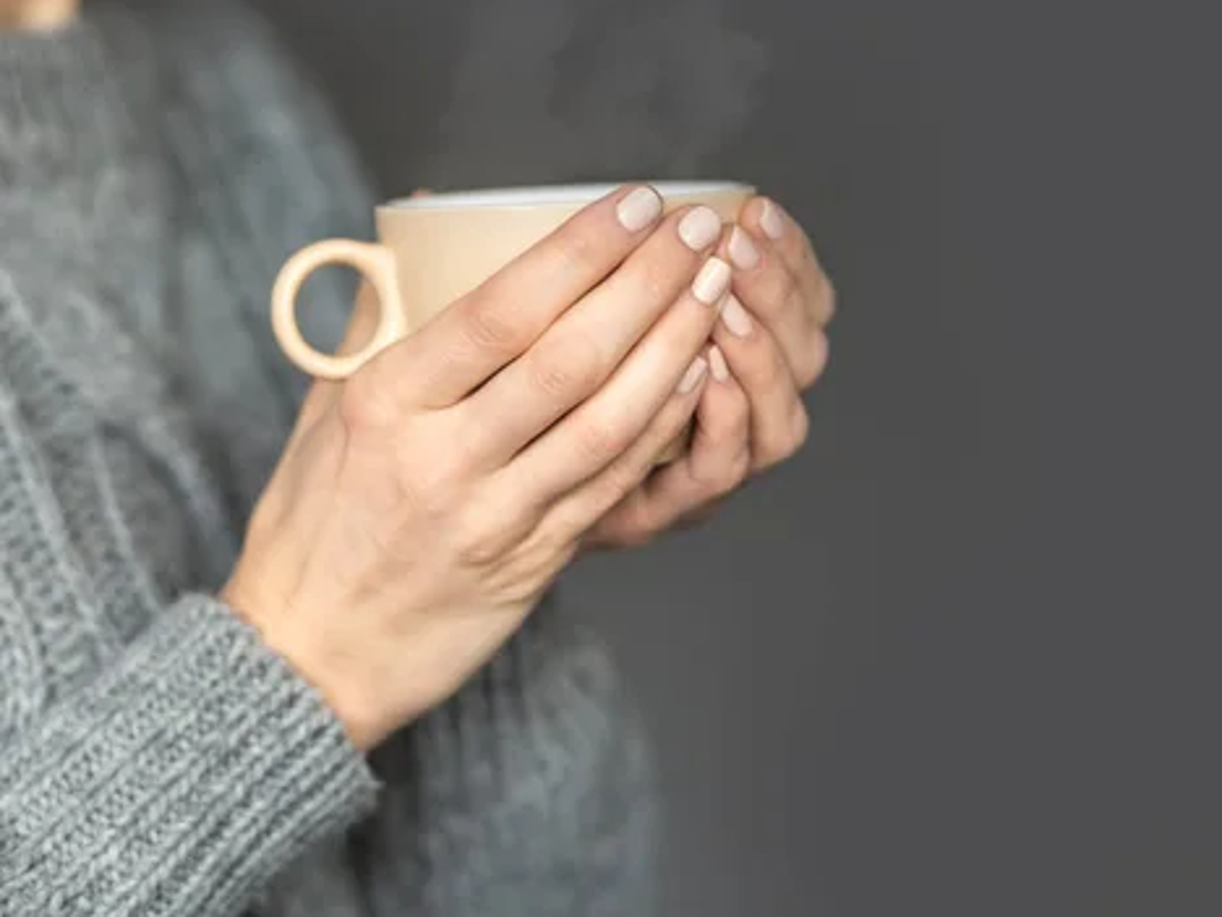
(1) Point (332, 450) is less than 31 cm from camera, true?
Solution: no
(2) Let me check the distance from point (134, 398) to the mug @ (450, 254).
Solution: Around 20 cm, point to point.
(3) how far is point (638, 387) from point (332, 450) in real life
Solution: It's about 9 cm.
